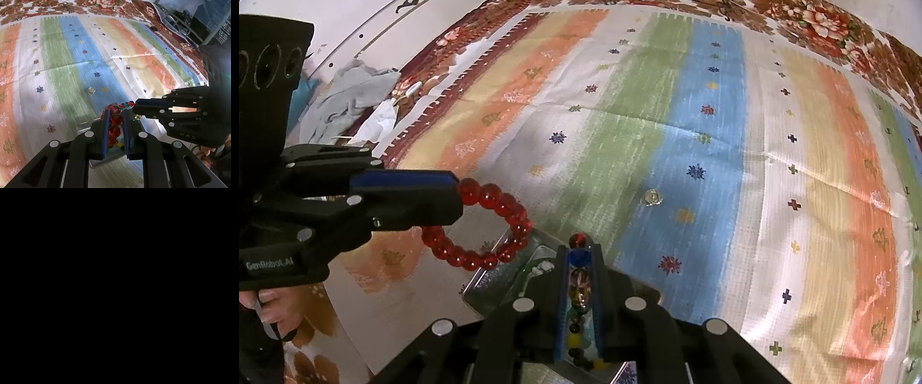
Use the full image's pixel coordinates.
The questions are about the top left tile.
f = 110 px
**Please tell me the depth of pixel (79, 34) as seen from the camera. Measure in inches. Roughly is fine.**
Maybe 18 in.

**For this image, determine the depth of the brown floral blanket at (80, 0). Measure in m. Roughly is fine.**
About 0.64 m from the camera.

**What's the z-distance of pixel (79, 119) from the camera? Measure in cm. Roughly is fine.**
28 cm from the camera.

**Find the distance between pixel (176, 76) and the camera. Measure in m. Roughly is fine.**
About 0.55 m from the camera.

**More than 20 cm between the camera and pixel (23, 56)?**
yes

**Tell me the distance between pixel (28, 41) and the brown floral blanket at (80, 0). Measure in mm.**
Close to 621 mm.

